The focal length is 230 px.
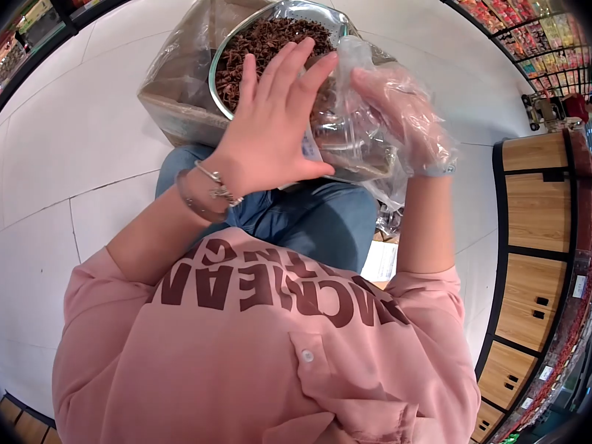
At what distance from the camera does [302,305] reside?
20.2 cm

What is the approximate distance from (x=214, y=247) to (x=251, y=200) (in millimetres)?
273

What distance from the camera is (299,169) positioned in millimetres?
214

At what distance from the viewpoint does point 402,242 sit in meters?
0.285

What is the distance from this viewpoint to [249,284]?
199 mm

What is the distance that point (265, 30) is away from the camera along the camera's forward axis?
34.8cm

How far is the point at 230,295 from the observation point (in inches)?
7.14

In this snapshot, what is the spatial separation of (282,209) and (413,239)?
1.171 feet

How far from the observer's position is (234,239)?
331 millimetres

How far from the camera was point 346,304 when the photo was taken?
21.8 centimetres

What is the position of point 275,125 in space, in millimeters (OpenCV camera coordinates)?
(-17, -80, 177)

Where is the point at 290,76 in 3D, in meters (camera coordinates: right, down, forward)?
(-0.004, -0.121, 0.162)

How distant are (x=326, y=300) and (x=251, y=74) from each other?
235 millimetres

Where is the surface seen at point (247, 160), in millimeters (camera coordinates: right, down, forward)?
(-41, -52, 183)

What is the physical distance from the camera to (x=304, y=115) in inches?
6.91
